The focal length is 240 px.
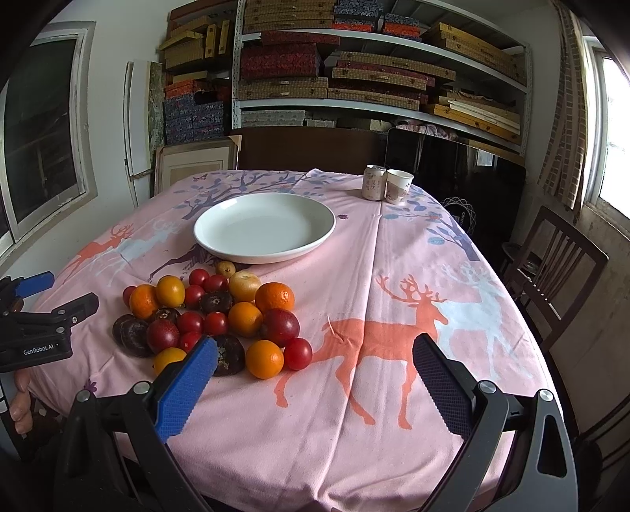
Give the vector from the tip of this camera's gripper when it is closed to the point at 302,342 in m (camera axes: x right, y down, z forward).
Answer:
(-0.015, 0.034, 0.096)

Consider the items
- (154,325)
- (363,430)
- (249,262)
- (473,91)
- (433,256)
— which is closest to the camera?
(363,430)

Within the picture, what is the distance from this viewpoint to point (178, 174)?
1337mm

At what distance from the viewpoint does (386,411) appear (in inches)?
7.16

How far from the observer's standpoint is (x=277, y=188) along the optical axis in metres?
0.676

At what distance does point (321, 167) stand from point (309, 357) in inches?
51.45

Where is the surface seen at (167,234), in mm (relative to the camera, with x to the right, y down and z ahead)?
(-313, -73, 437)

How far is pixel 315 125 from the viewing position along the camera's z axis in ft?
4.158

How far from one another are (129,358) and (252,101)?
1.483m

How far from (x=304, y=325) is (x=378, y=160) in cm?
126.9

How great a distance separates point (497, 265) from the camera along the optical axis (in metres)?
1.317

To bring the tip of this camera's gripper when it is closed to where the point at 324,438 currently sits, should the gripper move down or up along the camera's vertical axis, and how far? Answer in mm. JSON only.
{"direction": "down", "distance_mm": 99}

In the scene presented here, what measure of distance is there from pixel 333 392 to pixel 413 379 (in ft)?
0.269

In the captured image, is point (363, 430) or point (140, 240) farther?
point (140, 240)

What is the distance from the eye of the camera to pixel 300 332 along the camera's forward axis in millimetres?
264

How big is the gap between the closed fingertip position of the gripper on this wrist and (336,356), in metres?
0.123

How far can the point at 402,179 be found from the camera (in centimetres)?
56.6

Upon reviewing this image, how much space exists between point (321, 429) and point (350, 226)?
15.57 inches

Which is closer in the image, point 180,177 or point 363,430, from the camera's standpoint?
point 363,430

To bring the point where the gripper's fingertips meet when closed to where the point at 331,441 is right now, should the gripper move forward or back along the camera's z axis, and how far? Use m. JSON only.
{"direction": "forward", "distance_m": 0.029}

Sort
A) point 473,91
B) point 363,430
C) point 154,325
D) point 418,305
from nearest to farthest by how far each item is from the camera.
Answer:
point 363,430, point 154,325, point 418,305, point 473,91

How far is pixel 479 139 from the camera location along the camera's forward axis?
1.131m

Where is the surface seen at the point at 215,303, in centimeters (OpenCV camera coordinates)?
(-12.0, 4.1, 26.7)

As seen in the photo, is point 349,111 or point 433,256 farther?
point 349,111

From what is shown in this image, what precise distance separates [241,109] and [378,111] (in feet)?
2.751

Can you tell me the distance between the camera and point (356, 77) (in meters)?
1.024

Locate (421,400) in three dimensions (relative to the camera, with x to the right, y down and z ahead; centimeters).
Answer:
(9.9, 12.5, 19.0)
